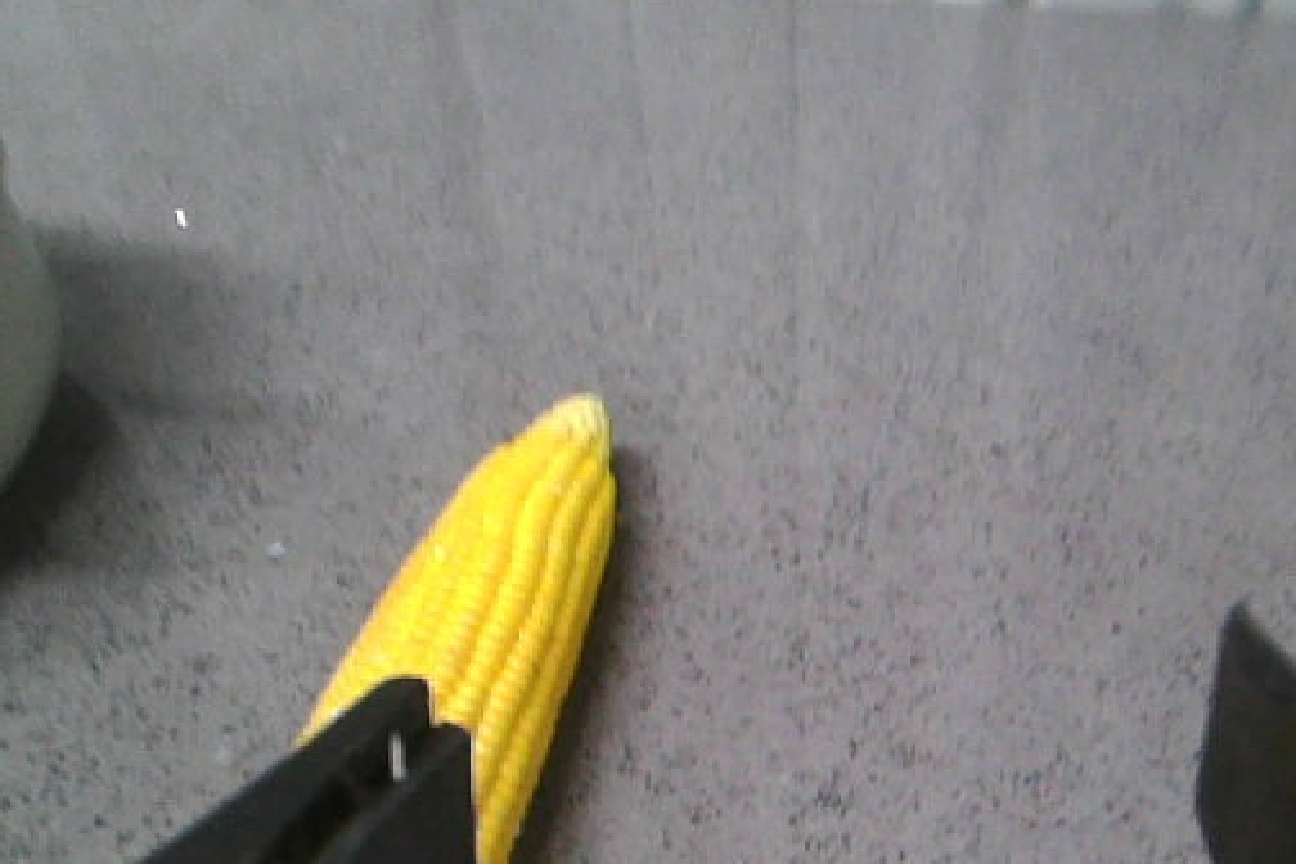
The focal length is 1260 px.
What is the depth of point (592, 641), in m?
0.34
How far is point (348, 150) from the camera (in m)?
0.53
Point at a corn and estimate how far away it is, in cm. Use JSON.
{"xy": [484, 613], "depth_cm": 28.5}
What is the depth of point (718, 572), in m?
0.35
